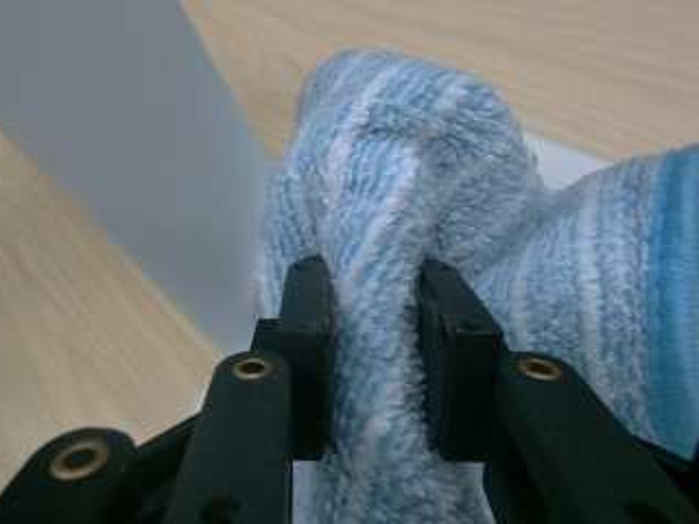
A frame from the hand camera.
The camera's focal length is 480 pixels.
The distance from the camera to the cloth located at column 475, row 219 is 11.1 cm.
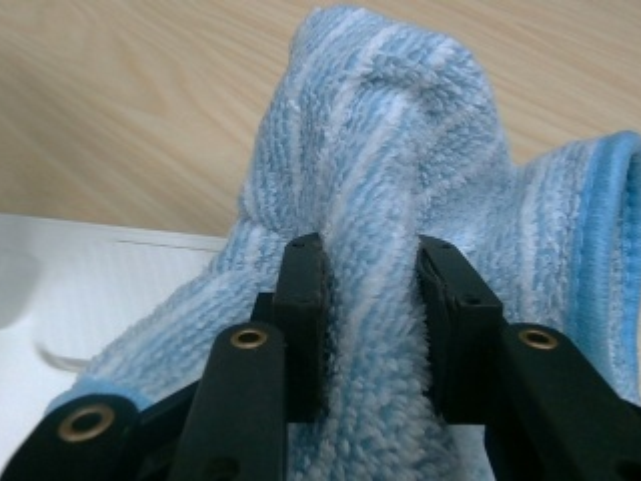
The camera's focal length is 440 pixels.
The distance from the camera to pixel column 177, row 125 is 19.0 cm.
